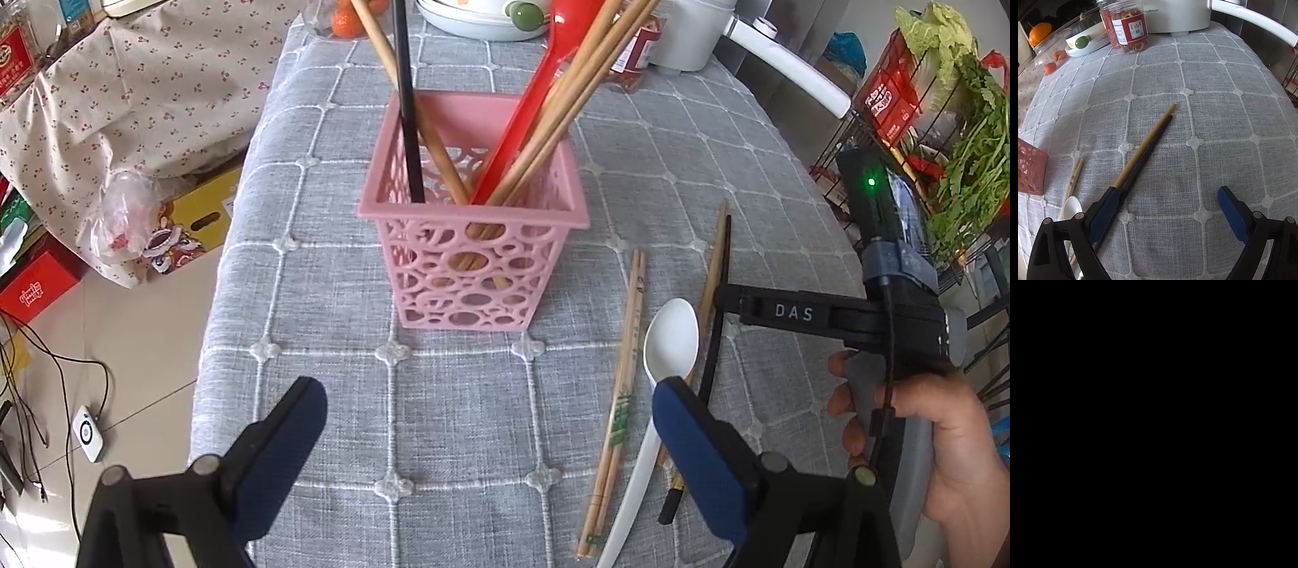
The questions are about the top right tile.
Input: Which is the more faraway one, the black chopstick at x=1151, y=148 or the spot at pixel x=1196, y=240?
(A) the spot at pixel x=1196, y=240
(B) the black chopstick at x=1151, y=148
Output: B
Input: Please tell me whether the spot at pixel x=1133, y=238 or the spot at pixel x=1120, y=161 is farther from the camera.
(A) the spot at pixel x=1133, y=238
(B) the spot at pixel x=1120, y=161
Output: B
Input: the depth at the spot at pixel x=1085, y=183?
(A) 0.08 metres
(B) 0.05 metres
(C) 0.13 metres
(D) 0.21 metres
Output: C
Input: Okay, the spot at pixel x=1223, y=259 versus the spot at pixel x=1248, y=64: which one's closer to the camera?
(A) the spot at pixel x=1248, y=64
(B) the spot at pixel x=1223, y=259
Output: B
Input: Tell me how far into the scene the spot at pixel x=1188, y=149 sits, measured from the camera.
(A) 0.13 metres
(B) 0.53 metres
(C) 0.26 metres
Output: A
